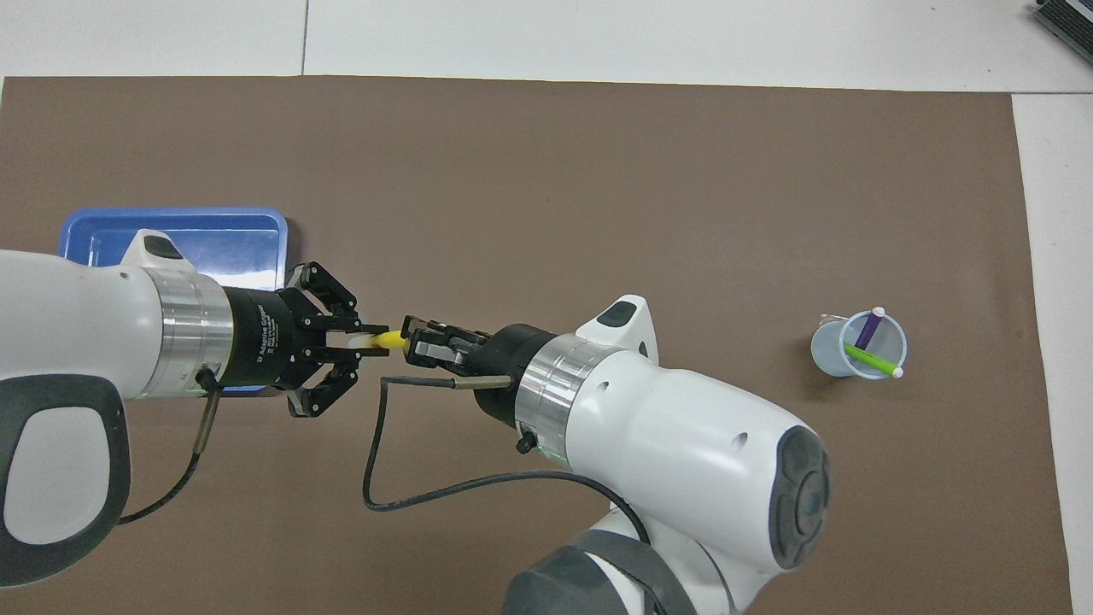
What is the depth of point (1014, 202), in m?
0.921
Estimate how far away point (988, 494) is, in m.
0.852
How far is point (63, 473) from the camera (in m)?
0.309
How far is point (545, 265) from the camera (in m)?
0.893
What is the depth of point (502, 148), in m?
0.924
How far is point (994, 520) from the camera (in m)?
0.849
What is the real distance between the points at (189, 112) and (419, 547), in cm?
75.7
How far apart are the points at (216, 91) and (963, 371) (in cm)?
123.0
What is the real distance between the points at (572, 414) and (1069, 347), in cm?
93.7
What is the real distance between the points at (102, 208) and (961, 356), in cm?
130.8
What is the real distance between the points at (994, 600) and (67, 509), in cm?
107.0
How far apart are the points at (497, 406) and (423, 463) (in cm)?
48.7
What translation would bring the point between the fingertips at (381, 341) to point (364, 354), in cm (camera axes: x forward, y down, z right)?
-3.6, 1.1, -0.6
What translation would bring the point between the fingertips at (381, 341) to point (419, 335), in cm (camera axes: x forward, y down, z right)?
-15.1, -1.3, 7.1
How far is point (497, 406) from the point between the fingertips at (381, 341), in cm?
22.0
